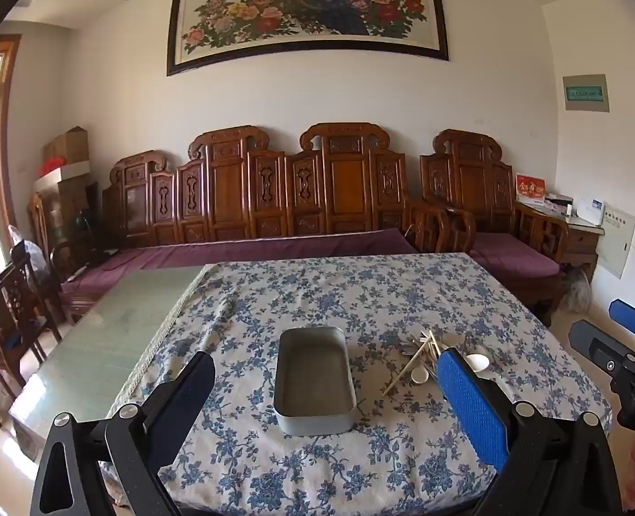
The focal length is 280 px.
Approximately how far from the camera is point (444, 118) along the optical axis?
1.451 metres

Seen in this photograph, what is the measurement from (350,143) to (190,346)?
1365mm

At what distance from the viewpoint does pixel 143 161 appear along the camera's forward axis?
1513mm

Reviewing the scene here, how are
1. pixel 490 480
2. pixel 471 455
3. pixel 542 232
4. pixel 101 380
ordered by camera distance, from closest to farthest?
pixel 490 480 < pixel 471 455 < pixel 101 380 < pixel 542 232

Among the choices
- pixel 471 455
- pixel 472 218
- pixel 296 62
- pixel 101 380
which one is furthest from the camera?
pixel 296 62

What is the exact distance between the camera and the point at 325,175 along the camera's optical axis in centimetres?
153.4

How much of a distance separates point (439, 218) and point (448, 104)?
0.967 m

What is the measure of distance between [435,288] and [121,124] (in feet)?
7.100

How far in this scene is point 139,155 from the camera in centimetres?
150.3

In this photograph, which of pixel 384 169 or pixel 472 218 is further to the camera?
pixel 384 169

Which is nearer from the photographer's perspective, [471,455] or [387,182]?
[471,455]

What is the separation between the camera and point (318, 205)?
1561 mm

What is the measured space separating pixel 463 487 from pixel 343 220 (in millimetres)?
1438

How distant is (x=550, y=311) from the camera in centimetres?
111.0

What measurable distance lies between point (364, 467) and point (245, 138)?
1.632 metres

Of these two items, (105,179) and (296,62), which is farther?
(105,179)

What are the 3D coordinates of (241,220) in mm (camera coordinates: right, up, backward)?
(-452, 224, -1583)

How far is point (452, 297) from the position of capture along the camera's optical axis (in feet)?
2.241

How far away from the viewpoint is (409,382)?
0.437 metres

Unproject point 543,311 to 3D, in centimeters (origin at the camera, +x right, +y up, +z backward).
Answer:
(125.8, -27.4, -112.8)

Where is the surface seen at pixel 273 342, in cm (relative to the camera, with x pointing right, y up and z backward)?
(-9.4, -18.0, -56.5)

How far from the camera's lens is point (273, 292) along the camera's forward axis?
2.497ft

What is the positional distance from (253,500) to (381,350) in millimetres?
376
